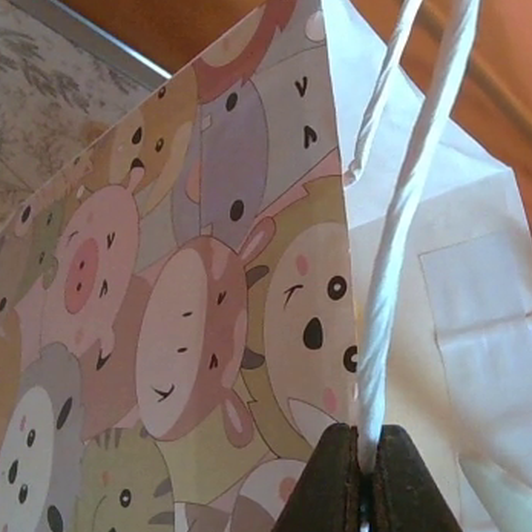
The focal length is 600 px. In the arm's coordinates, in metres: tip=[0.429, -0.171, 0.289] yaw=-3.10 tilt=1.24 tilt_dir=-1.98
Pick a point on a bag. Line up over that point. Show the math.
Bag: pixel (141, 371)
Going straight down, the gripper lands: left of the picture
Gap right in the picture ≈ 0.006 m
Gap up in the picture ≈ 0.034 m
Picture right, in the arm's axes = (cos(yaw), sin(yaw)) = (cos(-3.10), sin(-3.10)) = (-0.999, -0.042)
Picture up, in the arm's axes = (-sin(yaw), cos(yaw)) = (0.042, -0.999)
Move = gap right * picture right + gap up * picture up = 0.006 * (-0.999, -0.042) + 0.034 * (0.042, -0.999) = (-0.005, -0.034) m
Target = tip + move = (0.429, -0.171) + (-0.005, -0.034) = (0.424, -0.205) m
Length of the move = sqrt((-0.005)^2 + (-0.034)^2) = 0.034 m
Lined up before the move (within 0.02 m)? 0.034 >= 0.02, so no
